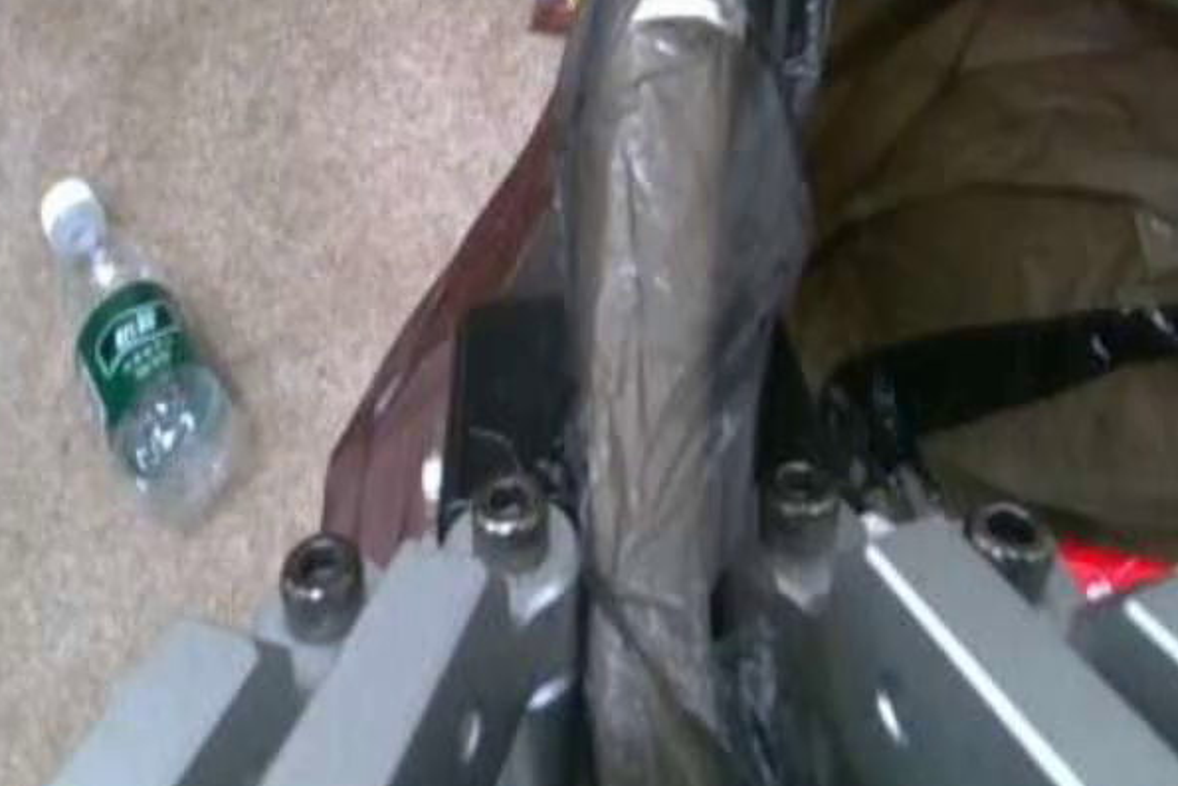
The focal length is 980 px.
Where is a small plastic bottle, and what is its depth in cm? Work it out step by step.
Position in the image: (163, 404)
Edge pixels: (45, 196), (212, 498)
Size in pixels = √((212 − 45)² + (498 − 196)²) = 345 px
Physical size ≈ 19.7 cm
Distance = focal length × physical size ÷ size in pixels = 980 × 19.7 ÷ 345 = 56.0 cm
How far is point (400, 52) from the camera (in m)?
0.691
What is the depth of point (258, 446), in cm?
56.8
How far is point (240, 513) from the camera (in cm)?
55.2
